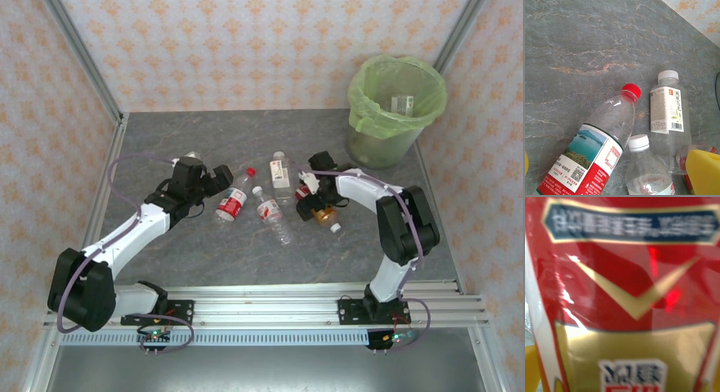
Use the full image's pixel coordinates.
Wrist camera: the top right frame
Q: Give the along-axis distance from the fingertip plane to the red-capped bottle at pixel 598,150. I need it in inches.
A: Roughly 2.7 inches.
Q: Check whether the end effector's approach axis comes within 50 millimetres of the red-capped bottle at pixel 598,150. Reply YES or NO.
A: NO
